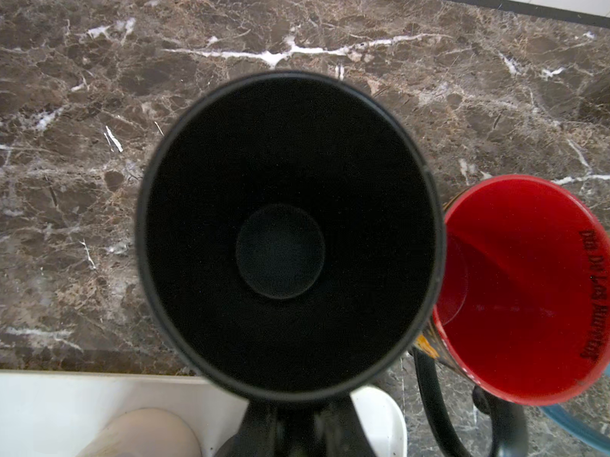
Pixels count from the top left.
Give me the range from the camera to the red-lined mug located at (x=529, y=289).
A. 3.6 cm
B. 17.2 cm
C. 1.7 cm
D. 7.9 cm

B

how far the red-lined mug located at (x=529, y=289) from the spot at (x=572, y=166)
A. 36.1 cm
B. 5.1 cm
C. 9.8 cm
D. 18.8 cm

D

The spot at (x=572, y=166) farther than the spot at (x=145, y=211) by?
A. 40.9 cm
B. 20.2 cm

B

